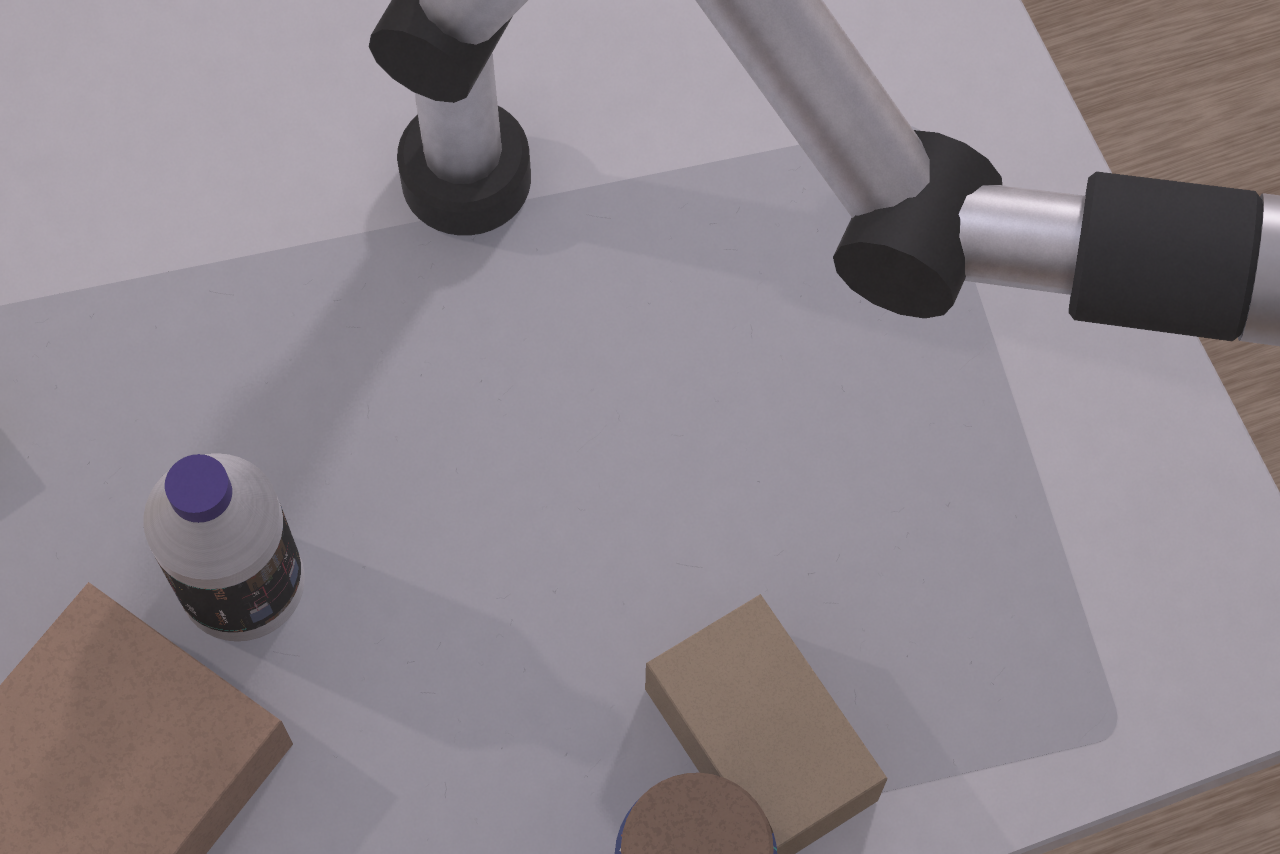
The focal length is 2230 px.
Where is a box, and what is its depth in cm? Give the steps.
Location: (765, 724)
Edges: (695, 633), (831, 830)
Apparent span = √((831 − 695)² + (830 − 633)²) = 239 px
True span ≈ 11.9 cm
Depth = focal length × true span / apparent span = 2230 × 11.9 / 239 = 111.0 cm
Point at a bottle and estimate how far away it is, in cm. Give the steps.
Location: (225, 546)
Edges: (166, 575), (284, 516)
Apparent span = √((284 − 166)² + (575 − 516)²) = 132 px
True span ≈ 6.3 cm
Depth = focal length × true span / apparent span = 2230 × 6.3 / 132 = 106.4 cm
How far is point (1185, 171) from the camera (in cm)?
205.4
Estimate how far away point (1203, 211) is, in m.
0.941
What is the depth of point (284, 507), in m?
1.202
